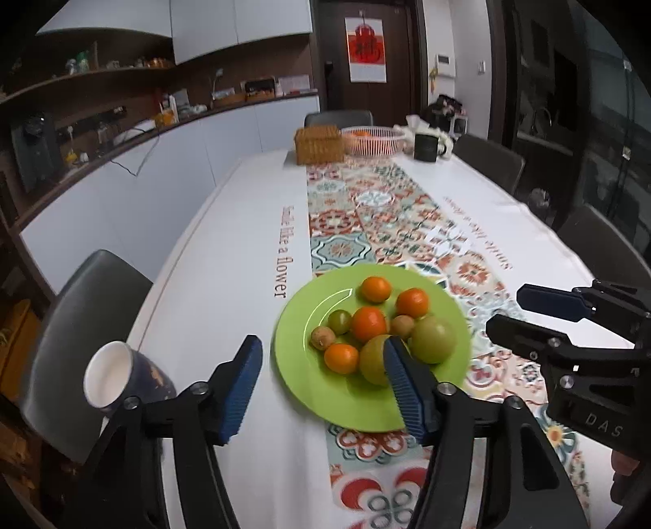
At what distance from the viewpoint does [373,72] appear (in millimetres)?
1625

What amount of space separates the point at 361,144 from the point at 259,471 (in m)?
0.900

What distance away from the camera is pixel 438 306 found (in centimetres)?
28.2

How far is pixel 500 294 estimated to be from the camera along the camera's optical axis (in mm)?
302

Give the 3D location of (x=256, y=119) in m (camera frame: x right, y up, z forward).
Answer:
(-0.471, 1.126, 1.497)

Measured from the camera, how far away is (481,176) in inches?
26.11

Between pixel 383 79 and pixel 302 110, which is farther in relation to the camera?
pixel 383 79

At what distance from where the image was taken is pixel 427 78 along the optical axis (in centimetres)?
150.8

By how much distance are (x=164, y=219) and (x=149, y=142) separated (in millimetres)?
420

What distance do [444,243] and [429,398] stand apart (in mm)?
383

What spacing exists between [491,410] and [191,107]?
2.229 m

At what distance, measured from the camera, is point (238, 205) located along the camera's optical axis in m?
0.582

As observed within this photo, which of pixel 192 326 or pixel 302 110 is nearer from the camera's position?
pixel 192 326

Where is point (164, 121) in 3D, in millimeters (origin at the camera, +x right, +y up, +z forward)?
(-1013, 995, 1140)

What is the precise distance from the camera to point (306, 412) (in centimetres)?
22.1

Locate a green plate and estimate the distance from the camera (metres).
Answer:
(322,395), 0.219 metres

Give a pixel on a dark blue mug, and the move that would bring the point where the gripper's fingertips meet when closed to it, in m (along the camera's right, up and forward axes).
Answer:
(122, 379), offset (-0.188, -0.061, 0.034)

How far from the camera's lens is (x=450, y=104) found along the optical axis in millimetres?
1510

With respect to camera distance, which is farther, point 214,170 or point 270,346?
point 214,170
